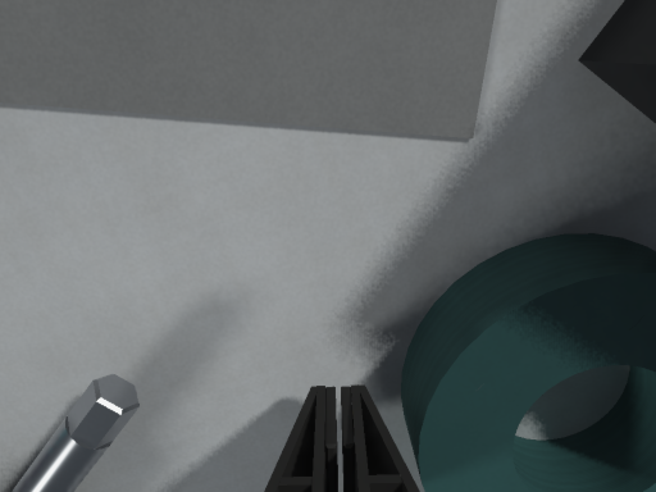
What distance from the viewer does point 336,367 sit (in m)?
0.11

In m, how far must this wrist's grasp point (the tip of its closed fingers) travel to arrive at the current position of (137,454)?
0.05

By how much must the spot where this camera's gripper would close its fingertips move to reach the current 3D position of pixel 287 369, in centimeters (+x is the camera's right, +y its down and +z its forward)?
(-1.1, -0.9, 0.4)

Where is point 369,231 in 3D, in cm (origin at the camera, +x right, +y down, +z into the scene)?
(0.8, -0.3, 10.1)

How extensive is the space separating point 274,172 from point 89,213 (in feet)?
0.11

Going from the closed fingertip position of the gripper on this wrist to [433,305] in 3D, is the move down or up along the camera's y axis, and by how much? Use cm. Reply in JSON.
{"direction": "up", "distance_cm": 2.3}

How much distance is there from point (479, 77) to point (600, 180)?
31mm

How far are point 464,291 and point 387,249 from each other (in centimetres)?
1.6

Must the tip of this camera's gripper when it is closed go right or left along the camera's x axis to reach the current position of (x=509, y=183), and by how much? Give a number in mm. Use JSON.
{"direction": "right", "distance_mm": 31}

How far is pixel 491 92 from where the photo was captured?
0.09 meters

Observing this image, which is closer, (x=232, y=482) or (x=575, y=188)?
(x=575, y=188)

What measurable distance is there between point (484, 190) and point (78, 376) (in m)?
0.09

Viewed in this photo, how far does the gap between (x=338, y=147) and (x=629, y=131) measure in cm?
5.2

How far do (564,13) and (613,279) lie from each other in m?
0.04

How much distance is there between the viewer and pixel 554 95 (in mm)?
93

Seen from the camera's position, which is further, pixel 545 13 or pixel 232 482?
pixel 232 482

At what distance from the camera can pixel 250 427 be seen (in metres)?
0.12

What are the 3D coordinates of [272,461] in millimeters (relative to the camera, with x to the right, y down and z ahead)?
(-12, 48, 119)

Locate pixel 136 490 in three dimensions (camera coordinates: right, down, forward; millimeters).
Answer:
(-43, 55, 120)

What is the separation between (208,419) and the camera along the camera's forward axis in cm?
11.4

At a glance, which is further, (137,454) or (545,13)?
(137,454)

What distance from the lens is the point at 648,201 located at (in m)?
0.10

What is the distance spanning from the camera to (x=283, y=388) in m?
0.11

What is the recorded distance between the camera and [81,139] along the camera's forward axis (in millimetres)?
93

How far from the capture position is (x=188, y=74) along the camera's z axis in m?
0.09
